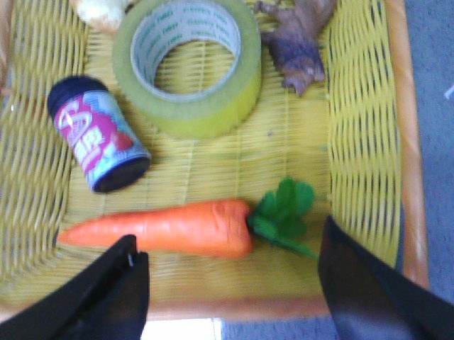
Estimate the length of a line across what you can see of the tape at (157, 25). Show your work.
Physical span ≈ 10.7 cm
Edge pixels: (114, 69), (260, 69)
Span in the image = 260 - 114 = 146 px
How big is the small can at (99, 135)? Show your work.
Physical span ≈ 8.9 cm
Edge pixels: (67, 78), (127, 184)
Span in the image = √((127 - 67)² + (184 - 78)²) = 122 px
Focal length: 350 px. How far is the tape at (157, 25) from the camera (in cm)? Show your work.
Depth = focal length · physical span / span in the image = 350 · 10.7 / 146 = 25.7 cm
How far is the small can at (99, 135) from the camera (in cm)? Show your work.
Depth = focal length · physical span / span in the image = 350 · 8.9 / 122 = 25.5 cm
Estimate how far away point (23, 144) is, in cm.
26.1
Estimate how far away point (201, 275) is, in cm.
23.4
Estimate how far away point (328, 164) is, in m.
0.28
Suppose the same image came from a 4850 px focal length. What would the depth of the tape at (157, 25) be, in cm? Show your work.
Depth = focal length · physical span / span in the image = 4850 · 10.7 / 146 = 355.4 cm
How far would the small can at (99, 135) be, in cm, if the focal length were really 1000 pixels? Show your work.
Depth = focal length · physical span / span in the image = 1000 · 8.9 / 122 = 73.0 cm
